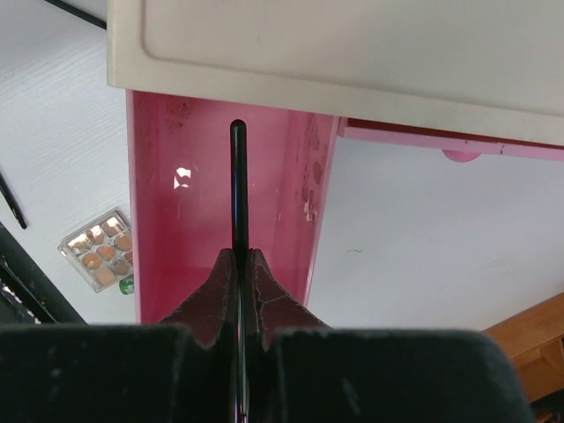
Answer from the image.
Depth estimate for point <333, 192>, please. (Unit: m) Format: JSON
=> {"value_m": 0.404}
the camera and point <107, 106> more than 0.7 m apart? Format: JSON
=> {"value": false}
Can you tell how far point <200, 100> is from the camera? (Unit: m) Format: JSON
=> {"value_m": 0.192}
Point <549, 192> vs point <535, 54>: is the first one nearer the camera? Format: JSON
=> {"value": false}
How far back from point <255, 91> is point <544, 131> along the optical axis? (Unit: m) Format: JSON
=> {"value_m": 0.024}
